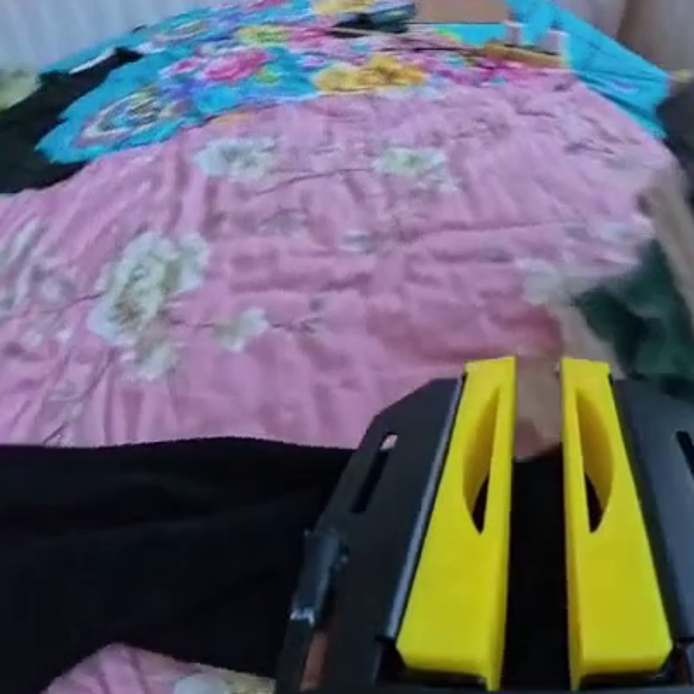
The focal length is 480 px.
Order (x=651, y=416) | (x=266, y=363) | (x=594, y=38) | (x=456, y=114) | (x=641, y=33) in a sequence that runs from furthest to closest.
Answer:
(x=641, y=33), (x=594, y=38), (x=456, y=114), (x=266, y=363), (x=651, y=416)

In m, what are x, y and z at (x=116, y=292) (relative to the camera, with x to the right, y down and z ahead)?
(-0.264, -0.059, 0.541)

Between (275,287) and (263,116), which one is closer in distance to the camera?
(275,287)

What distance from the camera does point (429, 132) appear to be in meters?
0.642

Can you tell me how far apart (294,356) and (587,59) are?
867mm

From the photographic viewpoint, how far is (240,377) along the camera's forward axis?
0.417 meters

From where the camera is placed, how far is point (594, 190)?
51.5 centimetres

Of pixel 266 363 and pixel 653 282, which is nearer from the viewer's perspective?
pixel 653 282

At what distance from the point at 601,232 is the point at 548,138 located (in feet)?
0.689

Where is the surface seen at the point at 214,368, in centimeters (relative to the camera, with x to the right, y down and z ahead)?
(-11.5, 1.8, 42.9)

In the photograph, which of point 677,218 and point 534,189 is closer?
point 677,218

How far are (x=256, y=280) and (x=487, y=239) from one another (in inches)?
9.40

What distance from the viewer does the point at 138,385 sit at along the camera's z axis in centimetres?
44.0

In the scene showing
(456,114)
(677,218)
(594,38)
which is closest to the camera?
(677,218)

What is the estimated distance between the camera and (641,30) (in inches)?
49.73

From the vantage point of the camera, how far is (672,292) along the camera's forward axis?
28.7 centimetres

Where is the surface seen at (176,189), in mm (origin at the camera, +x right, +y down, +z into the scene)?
(-235, -201, 634)

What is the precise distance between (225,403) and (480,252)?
277 millimetres

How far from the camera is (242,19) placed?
1.228 m

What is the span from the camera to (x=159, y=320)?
0.492 metres

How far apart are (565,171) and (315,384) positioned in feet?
1.351

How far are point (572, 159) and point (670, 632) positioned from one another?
0.637m

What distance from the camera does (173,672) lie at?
289mm
